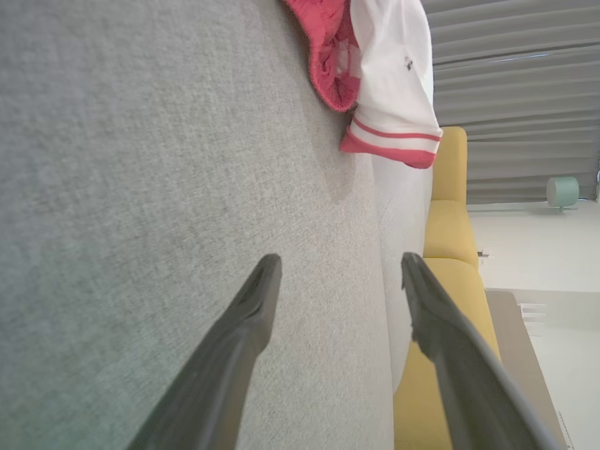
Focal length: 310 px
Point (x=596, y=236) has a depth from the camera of 218 cm.
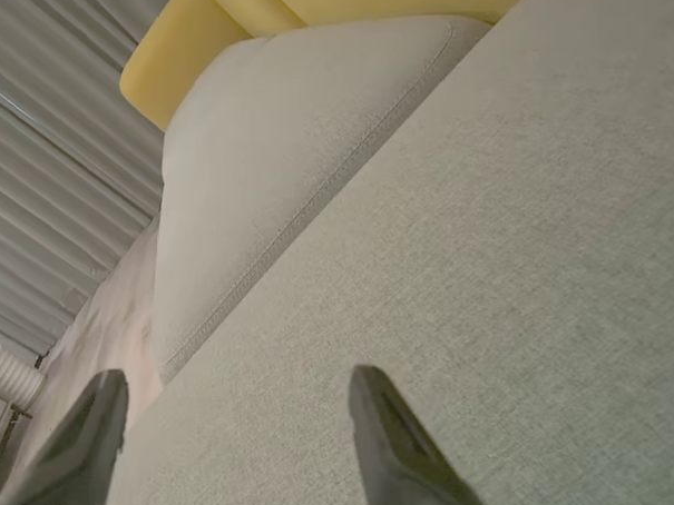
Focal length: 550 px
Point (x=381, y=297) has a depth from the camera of 29 cm.
